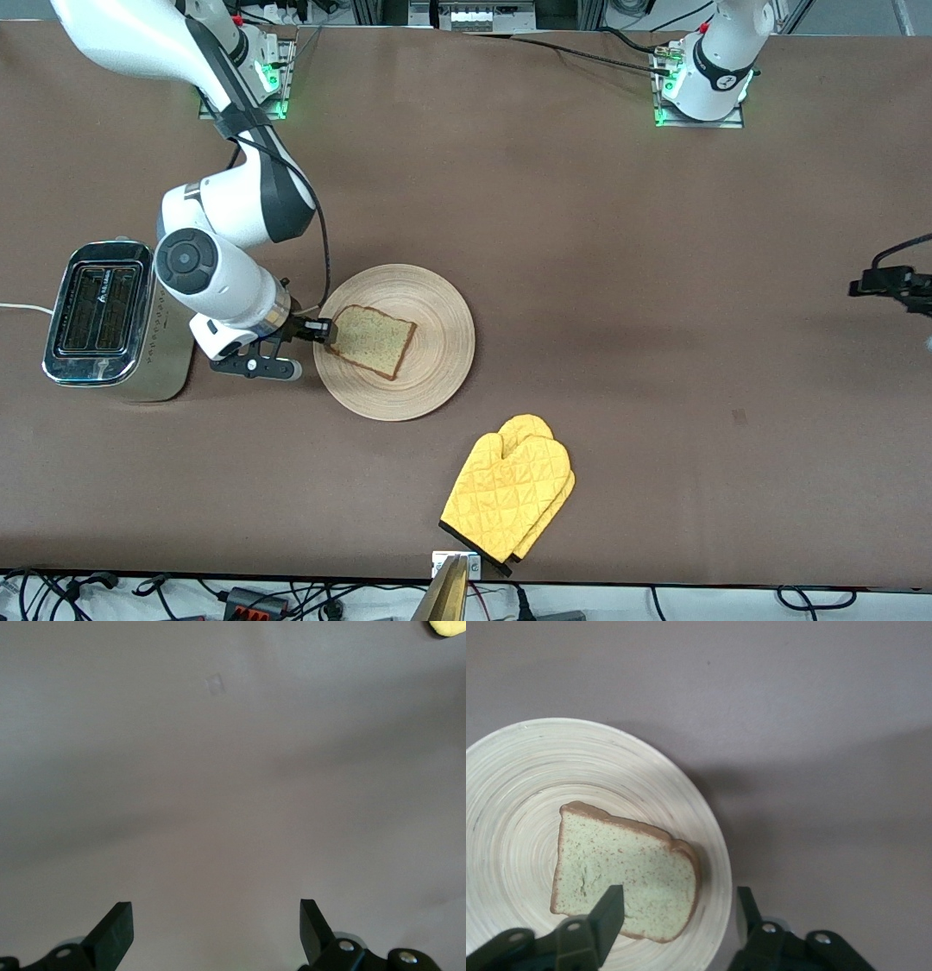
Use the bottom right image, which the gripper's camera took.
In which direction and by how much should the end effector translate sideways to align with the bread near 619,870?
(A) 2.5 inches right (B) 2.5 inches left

(B)

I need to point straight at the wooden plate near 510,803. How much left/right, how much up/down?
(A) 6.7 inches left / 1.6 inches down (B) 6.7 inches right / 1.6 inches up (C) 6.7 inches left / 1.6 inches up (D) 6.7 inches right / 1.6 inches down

(C)

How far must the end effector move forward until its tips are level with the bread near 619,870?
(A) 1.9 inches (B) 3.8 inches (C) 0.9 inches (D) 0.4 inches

(B)

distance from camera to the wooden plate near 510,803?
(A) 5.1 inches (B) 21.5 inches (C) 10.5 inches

(C)

